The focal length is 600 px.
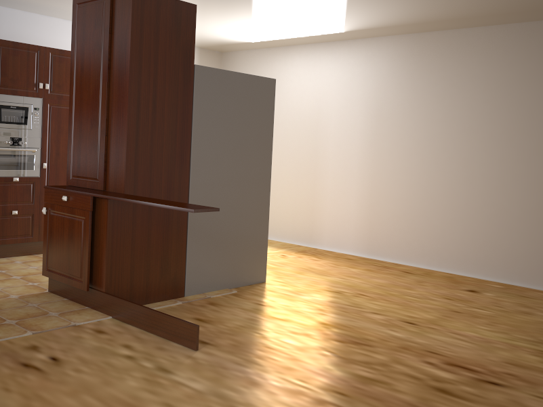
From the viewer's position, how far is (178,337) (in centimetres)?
352

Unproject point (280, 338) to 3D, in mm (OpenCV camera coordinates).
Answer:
(54, 828, 3731)

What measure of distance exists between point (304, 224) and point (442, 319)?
316 cm

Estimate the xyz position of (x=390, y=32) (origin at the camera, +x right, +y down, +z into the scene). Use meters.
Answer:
(1.25, -1.81, 6.24)

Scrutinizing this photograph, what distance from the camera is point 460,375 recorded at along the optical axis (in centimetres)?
326

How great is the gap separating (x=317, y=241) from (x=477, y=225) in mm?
1990

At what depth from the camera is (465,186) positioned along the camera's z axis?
5948mm

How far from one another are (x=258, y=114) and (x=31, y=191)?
243cm

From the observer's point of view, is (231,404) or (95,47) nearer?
(231,404)

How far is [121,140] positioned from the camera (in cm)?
408

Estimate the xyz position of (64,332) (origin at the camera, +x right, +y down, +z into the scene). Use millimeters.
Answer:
(-1245, 771, 3643)

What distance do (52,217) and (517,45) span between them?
14.3 feet

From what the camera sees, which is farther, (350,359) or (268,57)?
(268,57)

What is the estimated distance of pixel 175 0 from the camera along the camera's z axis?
13.8ft

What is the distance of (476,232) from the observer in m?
5.89

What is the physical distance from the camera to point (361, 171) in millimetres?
6754

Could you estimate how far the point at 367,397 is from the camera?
2.90 m

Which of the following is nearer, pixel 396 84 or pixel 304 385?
pixel 304 385

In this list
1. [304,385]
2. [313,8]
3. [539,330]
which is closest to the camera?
[304,385]

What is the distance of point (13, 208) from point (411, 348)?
12.9 ft

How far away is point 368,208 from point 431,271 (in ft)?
3.41

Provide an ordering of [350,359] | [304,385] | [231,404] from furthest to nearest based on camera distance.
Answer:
[350,359]
[304,385]
[231,404]

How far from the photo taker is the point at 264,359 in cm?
334
